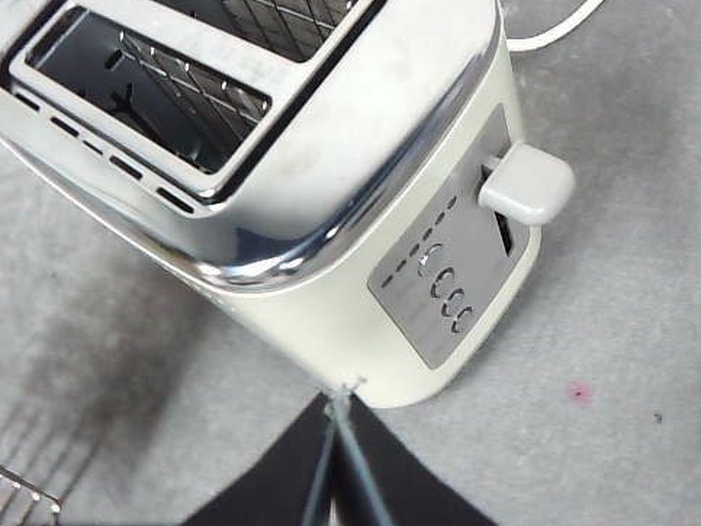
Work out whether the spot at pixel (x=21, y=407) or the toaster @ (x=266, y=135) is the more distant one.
the spot at pixel (x=21, y=407)

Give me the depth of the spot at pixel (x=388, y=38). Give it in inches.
9.0 inches

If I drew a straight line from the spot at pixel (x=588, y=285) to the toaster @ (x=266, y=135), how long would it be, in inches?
8.3 inches

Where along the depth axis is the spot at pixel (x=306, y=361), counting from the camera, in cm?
27.2 centimeters

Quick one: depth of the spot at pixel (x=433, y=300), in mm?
269 millimeters

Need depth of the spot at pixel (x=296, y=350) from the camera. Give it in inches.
10.2 inches

